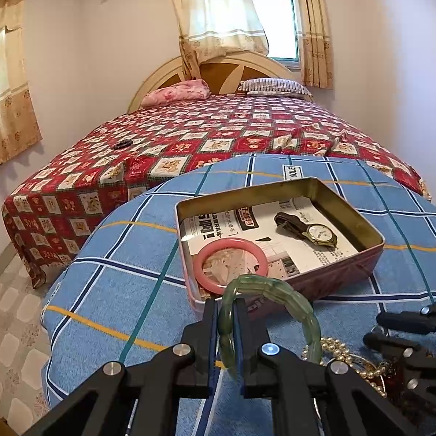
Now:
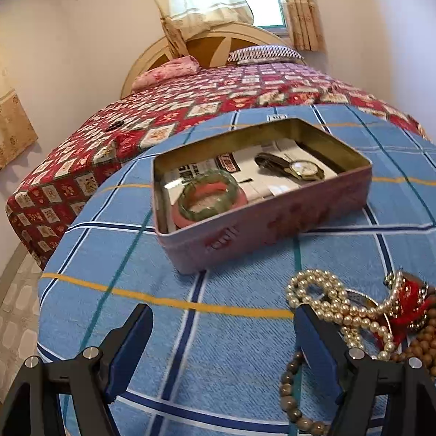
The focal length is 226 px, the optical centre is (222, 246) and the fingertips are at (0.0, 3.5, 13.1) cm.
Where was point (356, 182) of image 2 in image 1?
[369, 257]
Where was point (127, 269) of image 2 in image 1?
[148, 320]
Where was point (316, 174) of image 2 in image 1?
[330, 240]
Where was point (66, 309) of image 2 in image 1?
[83, 353]
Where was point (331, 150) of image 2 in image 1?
[344, 215]
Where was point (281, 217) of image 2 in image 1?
[303, 289]
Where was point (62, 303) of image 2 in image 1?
[79, 346]
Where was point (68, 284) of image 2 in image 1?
[84, 326]
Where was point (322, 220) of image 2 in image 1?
[334, 289]
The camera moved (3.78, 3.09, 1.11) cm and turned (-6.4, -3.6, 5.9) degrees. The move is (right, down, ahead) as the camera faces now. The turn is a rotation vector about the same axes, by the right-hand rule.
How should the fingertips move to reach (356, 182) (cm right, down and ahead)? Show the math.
Match in image 1: (369, 257)
Lens distortion: too large to triangulate
Depth ≈ 16.4 cm
Right of the camera ≈ 11.5 cm
Down from the camera ≈ -5.5 cm
Offset = (right, down, depth) - fingertips = (11.5, -5.5, 16.4) - (0.0, 3.5, 13.1) = (11.5, -9.0, 3.3) cm
Between the fingers? no
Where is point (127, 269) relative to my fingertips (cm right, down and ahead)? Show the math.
Match in image 1: (148, 320)
Lens distortion: small
Corrected for the turn = (148, 320) rotated by (6.4, 3.6, -5.9) degrees = (172, 298)
Parallax in x = 172 - 127 = 45 px
Pixels from centre = 172 - 222 = -50 px
Depth = (focal length × move right - pixels from centre × move ahead) / parallax = (226 × 3.78 - (-50) × 1.11) / 45 = (854.28 - (-55.5)) / 45 = 909.78 / 45 = 20.2 cm
Right of the camera ≈ -9.1 cm
Down from the camera ≈ 2.2 cm
Offset = (right, down, depth) - fingertips = (-9.1, 2.2, 20.2) - (0.0, 3.5, 13.1) = (-9.1, -1.3, 7.1) cm
Between the fingers? no
